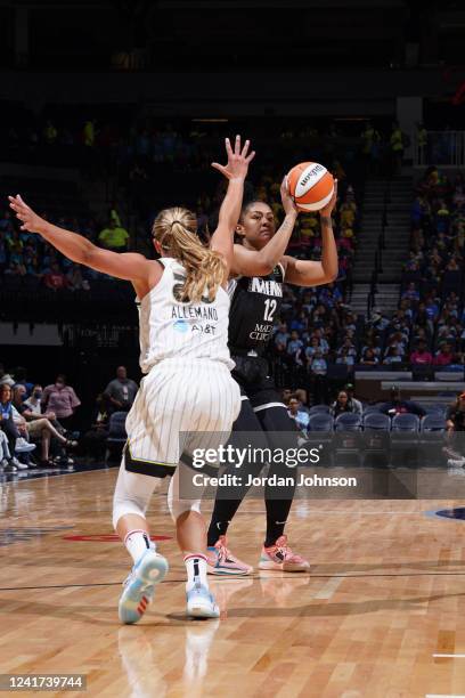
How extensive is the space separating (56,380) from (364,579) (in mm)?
15941

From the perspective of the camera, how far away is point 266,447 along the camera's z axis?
6637mm

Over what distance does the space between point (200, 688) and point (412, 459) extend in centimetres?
1418

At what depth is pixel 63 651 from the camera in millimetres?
4348

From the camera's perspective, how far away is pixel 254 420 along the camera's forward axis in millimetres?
6609

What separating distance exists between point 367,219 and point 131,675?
86.3 feet

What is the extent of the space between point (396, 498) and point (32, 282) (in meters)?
12.1

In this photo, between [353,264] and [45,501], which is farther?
[353,264]

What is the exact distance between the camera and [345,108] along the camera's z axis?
3262 cm

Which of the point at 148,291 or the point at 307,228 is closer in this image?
the point at 148,291

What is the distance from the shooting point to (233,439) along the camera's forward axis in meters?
6.69

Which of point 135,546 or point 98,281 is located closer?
point 135,546

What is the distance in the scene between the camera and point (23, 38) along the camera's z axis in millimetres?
33656

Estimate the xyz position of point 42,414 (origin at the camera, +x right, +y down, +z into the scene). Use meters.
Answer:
(-3.09, 1.07, 18.75)

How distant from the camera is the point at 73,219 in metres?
27.3

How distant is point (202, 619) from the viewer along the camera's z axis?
5.05 meters

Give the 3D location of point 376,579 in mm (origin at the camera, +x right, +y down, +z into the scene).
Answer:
(795, 1273, 6352)

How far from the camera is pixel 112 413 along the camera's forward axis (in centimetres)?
1923

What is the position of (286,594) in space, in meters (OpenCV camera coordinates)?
(0.27, 1.24, 5.80)

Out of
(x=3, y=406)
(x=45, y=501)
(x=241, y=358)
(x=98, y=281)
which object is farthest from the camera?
(x=98, y=281)

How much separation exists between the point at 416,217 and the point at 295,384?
8.75 metres

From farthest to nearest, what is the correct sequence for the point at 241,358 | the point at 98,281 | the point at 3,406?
the point at 98,281 > the point at 3,406 > the point at 241,358

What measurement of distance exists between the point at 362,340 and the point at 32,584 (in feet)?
55.6
